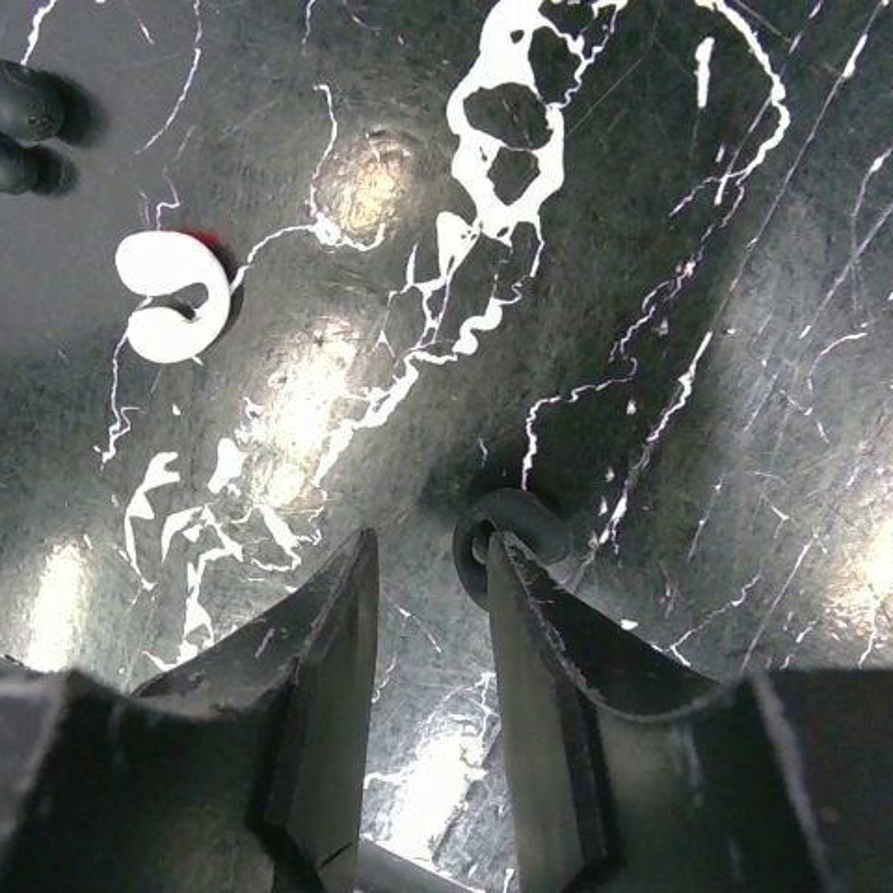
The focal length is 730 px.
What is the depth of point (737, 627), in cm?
15.8
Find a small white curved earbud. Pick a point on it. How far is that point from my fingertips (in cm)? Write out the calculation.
Where the fingertips would meet: at (428, 549), depth ~ 14.9 cm
Small white curved earbud: at (159, 261), depth ~ 15.4 cm
Ahead = object depth - fingertip depth = 15.4 - 14.9 = 0.5 cm
Right of the fingertips ~ -5.7 cm
Down from the fingertips ~ -6.0 cm
Straight-line distance = sqrt(ahead**2 + right**2 + down**2) = sqrt(0.5**2 + (-5.7)**2 + (-6.0)**2) = 8.3 cm
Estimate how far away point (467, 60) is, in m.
0.138
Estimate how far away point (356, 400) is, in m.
0.163
